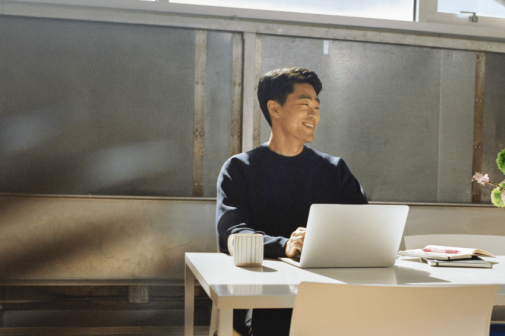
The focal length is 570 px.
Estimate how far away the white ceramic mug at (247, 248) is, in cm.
166.9
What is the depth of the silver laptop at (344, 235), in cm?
165.6
